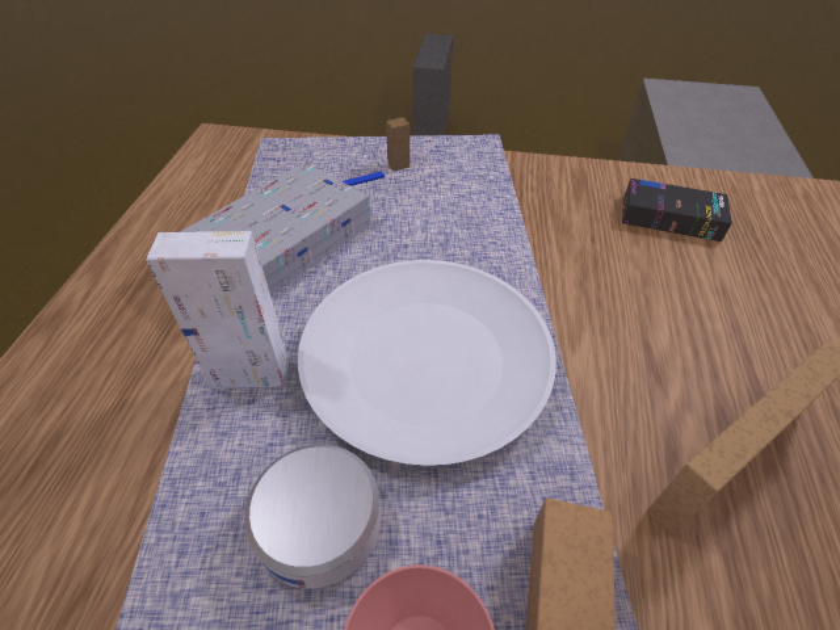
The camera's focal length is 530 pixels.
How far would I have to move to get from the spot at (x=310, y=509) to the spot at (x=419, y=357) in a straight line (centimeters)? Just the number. 16.2
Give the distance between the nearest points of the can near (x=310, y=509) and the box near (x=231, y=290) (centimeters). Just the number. 7.6
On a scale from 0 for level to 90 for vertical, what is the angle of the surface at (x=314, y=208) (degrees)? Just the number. 0
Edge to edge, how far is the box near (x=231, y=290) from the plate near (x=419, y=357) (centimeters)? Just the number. 1.2
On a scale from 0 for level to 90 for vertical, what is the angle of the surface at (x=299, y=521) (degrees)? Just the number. 0
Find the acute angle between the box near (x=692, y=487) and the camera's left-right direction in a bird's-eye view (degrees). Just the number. 36
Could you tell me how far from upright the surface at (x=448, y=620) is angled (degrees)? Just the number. 40
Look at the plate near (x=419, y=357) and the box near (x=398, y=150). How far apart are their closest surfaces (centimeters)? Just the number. 18.4
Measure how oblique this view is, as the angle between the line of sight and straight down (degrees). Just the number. 42
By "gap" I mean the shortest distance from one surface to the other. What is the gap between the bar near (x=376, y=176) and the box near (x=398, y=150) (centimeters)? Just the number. 1.4
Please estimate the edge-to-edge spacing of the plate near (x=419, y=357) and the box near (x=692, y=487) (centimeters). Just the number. 9.4
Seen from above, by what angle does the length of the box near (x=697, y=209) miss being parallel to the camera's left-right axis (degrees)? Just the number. 17
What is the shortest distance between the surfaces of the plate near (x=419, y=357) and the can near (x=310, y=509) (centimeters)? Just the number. 0.8
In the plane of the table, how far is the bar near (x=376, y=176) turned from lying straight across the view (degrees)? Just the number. 25
